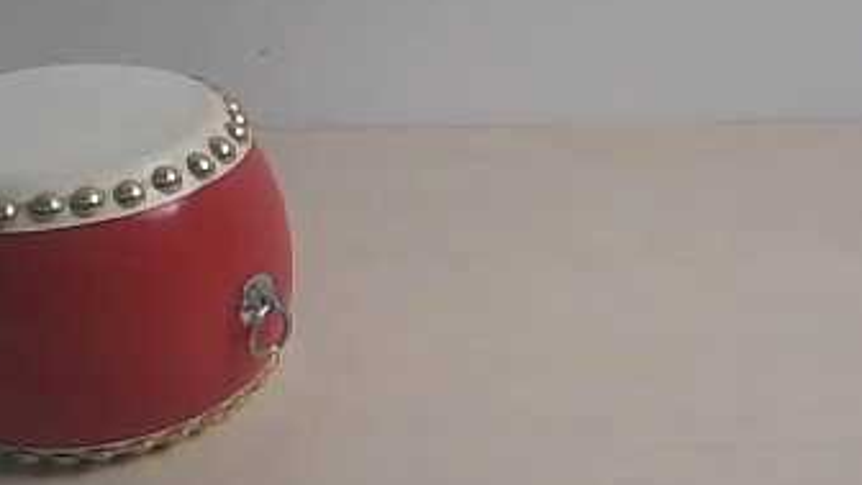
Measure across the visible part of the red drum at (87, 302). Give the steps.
Actual size ≈ 14.2 cm
Edges: (34, 71), (123, 456)
Size in pixels = √((123 - 34)² + (456 - 71)²) = 395 px
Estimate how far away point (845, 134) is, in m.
0.693
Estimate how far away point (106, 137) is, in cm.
41.3
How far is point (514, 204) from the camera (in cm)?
61.4
